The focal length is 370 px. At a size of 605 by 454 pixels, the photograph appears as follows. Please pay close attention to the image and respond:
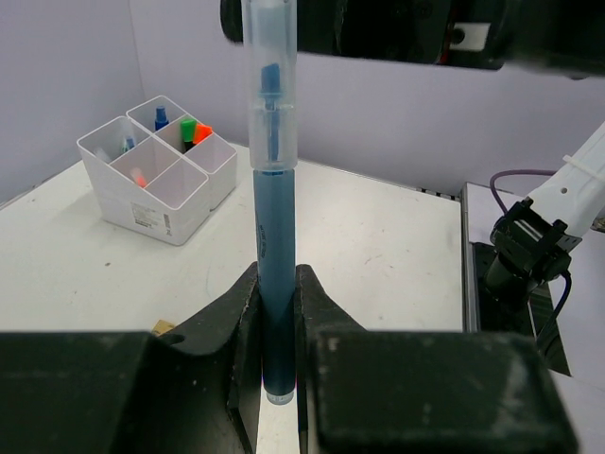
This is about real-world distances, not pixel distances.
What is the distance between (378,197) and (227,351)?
0.657 meters

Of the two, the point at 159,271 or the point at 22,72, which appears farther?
the point at 22,72

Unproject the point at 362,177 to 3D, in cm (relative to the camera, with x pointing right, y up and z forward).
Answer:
(13.5, 10.7, 74.6)

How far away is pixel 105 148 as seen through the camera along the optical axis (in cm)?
52.6

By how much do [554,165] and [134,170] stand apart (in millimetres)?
731

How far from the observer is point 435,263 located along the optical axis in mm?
578

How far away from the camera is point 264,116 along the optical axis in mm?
90

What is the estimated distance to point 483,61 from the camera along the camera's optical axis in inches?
5.68

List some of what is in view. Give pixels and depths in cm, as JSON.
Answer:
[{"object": "blue pen", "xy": [276, 227], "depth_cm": 10.1}]

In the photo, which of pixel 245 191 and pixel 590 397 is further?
pixel 245 191

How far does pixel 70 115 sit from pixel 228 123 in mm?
310

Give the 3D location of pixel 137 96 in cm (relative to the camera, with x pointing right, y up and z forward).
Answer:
(-36.3, 30.9, 84.8)

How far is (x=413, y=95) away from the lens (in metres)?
0.684

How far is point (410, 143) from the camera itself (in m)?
0.739

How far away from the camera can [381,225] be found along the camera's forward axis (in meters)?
0.635

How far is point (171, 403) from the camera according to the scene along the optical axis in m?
0.049

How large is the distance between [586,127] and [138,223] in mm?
755

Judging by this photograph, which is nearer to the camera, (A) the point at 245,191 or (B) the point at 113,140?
(B) the point at 113,140
